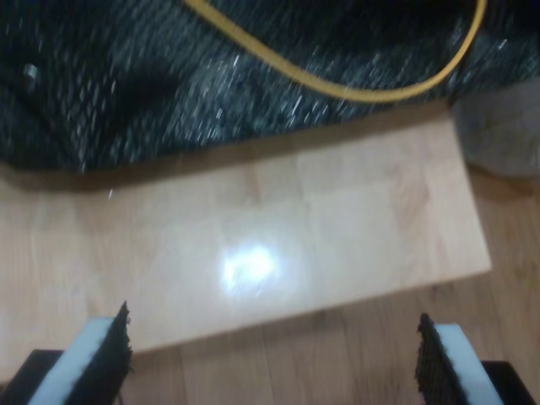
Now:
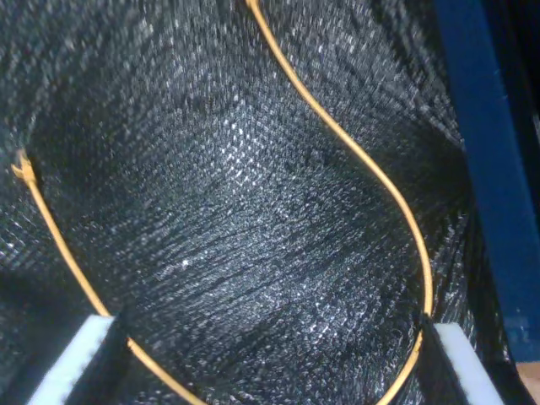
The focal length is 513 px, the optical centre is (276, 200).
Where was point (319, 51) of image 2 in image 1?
out of view
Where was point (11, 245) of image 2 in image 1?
out of view
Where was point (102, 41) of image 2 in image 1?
out of view
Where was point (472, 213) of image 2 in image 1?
out of view
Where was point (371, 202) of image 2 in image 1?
out of view
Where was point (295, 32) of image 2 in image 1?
out of view
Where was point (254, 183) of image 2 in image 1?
out of view
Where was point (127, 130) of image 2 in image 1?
out of view
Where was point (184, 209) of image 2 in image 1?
out of view
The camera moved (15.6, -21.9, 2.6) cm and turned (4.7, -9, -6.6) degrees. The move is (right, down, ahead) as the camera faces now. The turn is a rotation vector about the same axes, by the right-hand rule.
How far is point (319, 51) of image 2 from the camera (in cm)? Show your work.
Match in image 1: out of view, so can't triangulate
Depth: about 52.7 cm
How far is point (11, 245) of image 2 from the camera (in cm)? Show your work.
Match in image 1: out of view, so can't triangulate
Depth: about 45.9 cm
